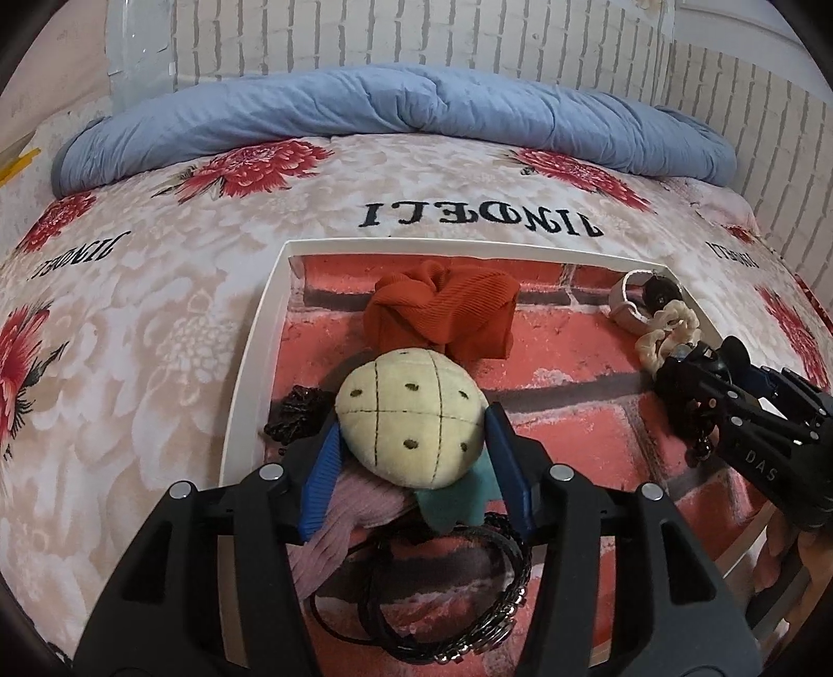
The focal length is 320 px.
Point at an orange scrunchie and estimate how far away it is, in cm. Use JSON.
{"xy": [458, 311], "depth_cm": 12.8}
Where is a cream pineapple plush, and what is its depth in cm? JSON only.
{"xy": [409, 410], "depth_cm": 10.3}
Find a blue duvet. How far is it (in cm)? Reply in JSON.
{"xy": [209, 118], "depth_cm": 42.3}
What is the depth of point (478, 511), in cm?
10.5
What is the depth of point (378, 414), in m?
0.102
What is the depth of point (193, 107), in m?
0.415
